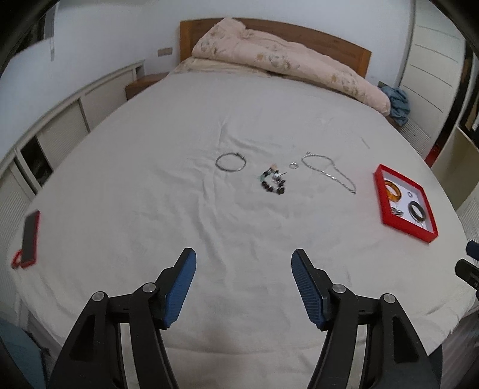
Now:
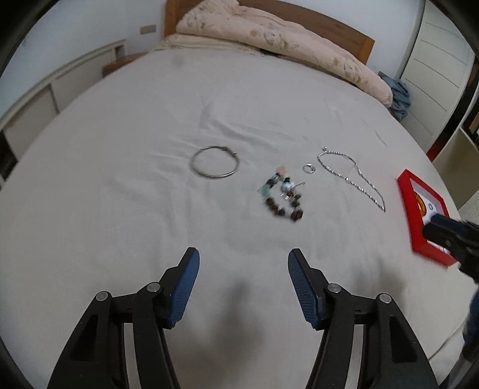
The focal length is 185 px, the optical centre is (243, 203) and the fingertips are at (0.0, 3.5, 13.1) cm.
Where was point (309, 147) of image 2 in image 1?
[296, 152]
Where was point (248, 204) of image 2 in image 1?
[251, 185]
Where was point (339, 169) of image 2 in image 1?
[318, 166]
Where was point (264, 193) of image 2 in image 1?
[261, 179]
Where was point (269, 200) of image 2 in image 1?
[263, 183]
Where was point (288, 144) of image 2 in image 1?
[280, 151]
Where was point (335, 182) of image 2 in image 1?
[312, 174]
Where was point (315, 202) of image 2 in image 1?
[294, 185]
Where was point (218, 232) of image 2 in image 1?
[231, 199]
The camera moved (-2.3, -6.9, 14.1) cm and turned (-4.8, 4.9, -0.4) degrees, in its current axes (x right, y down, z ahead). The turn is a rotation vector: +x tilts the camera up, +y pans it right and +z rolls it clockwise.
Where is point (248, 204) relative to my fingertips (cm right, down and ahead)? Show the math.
Match in image 1: (251, 185)
Lens distortion: small
Without the rotation = (251, 185) rotated by (4.8, -4.9, 0.4) degrees = (235, 169)
Shift in y = 169 − 204 = -35 px
Pixels from centre = 169 − 203 = -34 px
Depth = (focal length × move down − pixels from centre × move ahead) ÷ shift = (185 × (-6.9) − (-34) × 14.1) ÷ (-35) = (-1276.5 − (-479.4)) ÷ (-35) = -797.1 ÷ (-35) = 22.8 cm
Right of the camera = (x − centre x) × depth ÷ focal length = (248 − 243) × 22.8 ÷ 185 = 0.6 cm
Down from the camera = (y − centre y) × depth ÷ focal length = (204 − 203) × 22.8 ÷ 185 = 0.1 cm
Offset = (right, down, depth) − fingertips = (0.6, 0.1, 22.8) − (0.0, 3.5, 13.1) = (0.6, -3.4, 9.7) cm
Is that point where the fingertips would close? no
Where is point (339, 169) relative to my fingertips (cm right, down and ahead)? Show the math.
Match in image 1: (318, 166)
Lens distortion: too large to triangulate
Estimated depth ≈ 29.9 cm
Right of the camera ≈ 17.4 cm
Down from the camera ≈ -6.1 cm
Offset = (right, down, depth) − fingertips = (17.4, -6.1, 29.9) − (0.0, 3.5, 13.1) = (17.4, -9.6, 16.8) cm
Is that point where the fingertips would close? no
